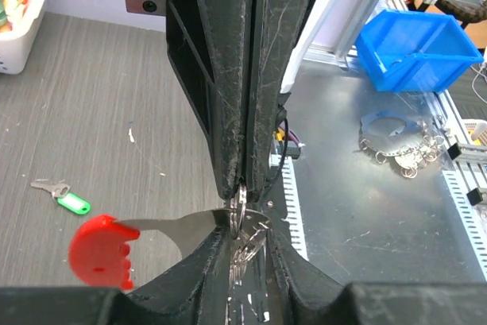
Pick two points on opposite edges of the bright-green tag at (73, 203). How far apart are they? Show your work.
Actual size ≈ 4.1 cm
Edges: (63, 197), (87, 211)
Size in pixels = √((87 − 63)² + (211 − 197)²) = 28 px
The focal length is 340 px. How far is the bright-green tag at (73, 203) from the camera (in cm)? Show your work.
Distance = focal length × actual size ÷ size in pixels = 340 × 4.1 ÷ 28 = 49.8 cm
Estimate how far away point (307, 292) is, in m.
0.08
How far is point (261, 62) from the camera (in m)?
0.11
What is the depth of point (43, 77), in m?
0.58
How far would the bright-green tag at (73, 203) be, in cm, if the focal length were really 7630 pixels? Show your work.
Distance = focal length × actual size ÷ size in pixels = 7630 × 4.1 ÷ 28 = 1117.2 cm
